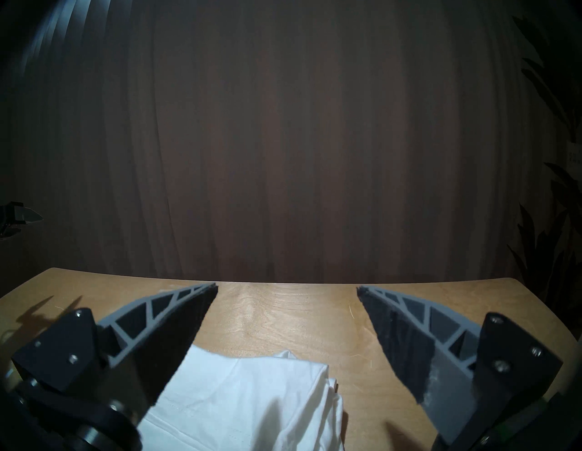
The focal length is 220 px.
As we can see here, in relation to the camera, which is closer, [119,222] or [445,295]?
[445,295]

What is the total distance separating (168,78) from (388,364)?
1.16 m

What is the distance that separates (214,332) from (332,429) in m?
0.22

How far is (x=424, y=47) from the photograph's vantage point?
66.0 centimetres

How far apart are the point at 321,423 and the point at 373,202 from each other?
801mm

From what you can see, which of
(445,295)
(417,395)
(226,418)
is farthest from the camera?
(445,295)

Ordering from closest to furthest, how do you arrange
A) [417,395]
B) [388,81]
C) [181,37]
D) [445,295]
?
[417,395] → [445,295] → [388,81] → [181,37]

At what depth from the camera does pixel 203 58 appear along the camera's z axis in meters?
0.79

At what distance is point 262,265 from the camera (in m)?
1.01

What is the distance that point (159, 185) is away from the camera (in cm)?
98.0

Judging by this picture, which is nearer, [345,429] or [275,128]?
[345,429]

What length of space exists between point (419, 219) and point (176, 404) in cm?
92.3

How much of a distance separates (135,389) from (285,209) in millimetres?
867

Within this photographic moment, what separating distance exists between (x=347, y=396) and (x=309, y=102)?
84.8cm

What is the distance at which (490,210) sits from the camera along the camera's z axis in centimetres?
77.3

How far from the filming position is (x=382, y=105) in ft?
2.44

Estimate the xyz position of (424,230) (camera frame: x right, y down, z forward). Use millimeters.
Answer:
(544, 26, 841)

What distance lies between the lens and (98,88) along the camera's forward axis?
35.19 inches

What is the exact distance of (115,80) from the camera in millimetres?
871

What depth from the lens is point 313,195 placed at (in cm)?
87.5

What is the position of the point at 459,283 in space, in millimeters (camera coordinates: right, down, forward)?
(323, 113, 375)

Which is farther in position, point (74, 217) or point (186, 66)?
point (74, 217)

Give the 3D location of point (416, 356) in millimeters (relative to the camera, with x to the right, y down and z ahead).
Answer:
(43, 44, 66)
